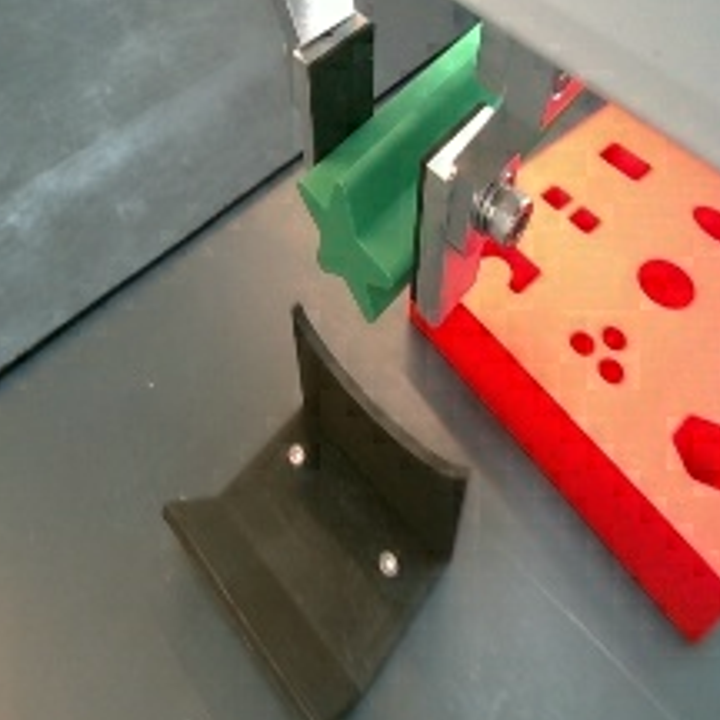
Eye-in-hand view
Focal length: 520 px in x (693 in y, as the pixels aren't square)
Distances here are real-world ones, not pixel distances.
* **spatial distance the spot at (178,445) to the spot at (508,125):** 288 mm
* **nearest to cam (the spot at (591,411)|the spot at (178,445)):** The spot at (591,411)
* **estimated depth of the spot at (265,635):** 251 mm
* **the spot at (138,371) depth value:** 370 mm
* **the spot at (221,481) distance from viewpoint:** 327 mm
